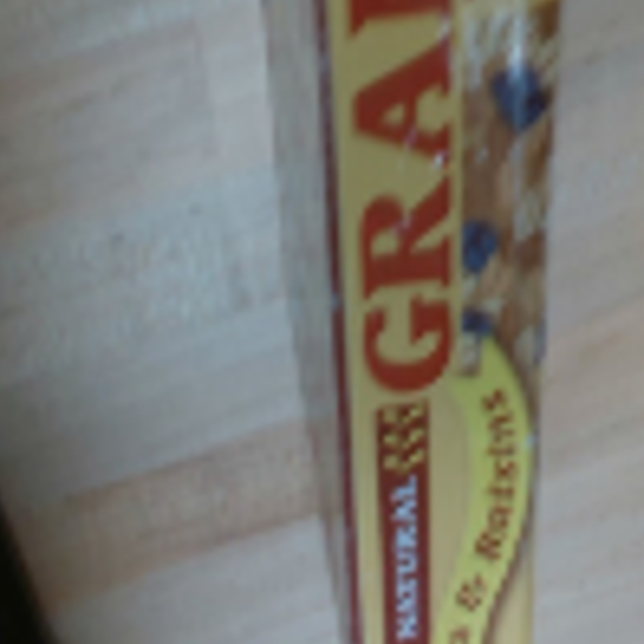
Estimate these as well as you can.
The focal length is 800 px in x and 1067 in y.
1. Does the packet near (419, 302) lie farther from the camera than the point at (465, 530)? True or false?
False.
2. Work out how far the point at (588, 315) is from the camera's viewpoint.
292 mm.
3. The point at (517, 295) or the point at (126, 178): which one is nearer the camera?
The point at (517, 295).
4. what is distance of the point at (35, 380) to the camera
272 mm.
5. How much distance separates the camera from the point at (48, 348)?
268 mm.
6. What's the depth to the point at (120, 29)?
229 mm.
